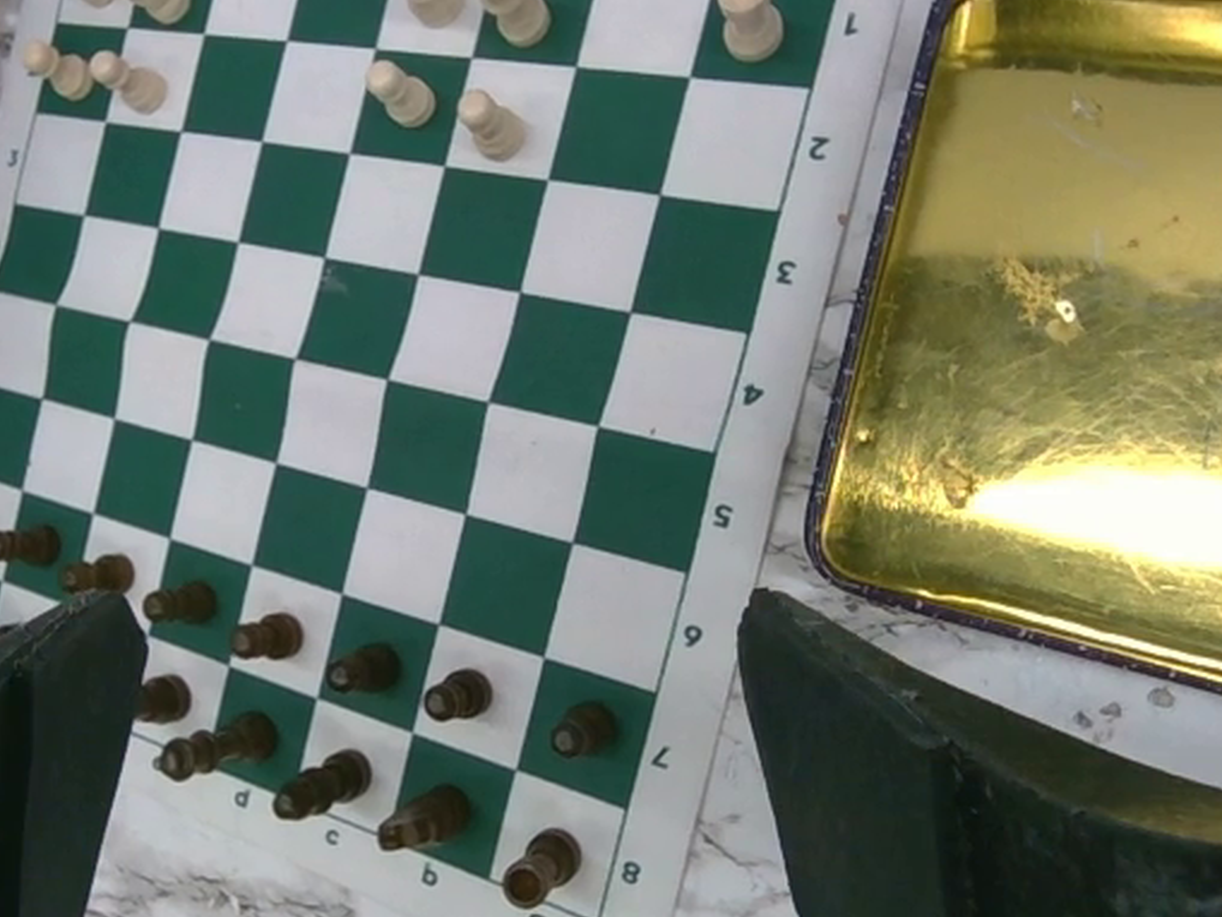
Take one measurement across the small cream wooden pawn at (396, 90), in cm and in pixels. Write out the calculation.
Actual span ~ 2.5 cm
Edges: (371, 65), (425, 119)
Span in the image = sqrt((425 - 371)**2 + (119 - 65)**2) = 76 px
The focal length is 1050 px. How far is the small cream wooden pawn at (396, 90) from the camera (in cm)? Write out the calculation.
Distance = focal length * actual span / span in the image = 1050 * 2.5 / 76 = 34.5 cm
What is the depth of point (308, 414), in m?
0.363
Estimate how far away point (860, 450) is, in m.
0.292
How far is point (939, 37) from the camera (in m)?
0.255
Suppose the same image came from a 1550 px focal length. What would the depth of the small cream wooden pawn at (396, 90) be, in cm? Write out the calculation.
Distance = focal length * actual span / span in the image = 1550 * 2.5 / 76 = 51.0 cm
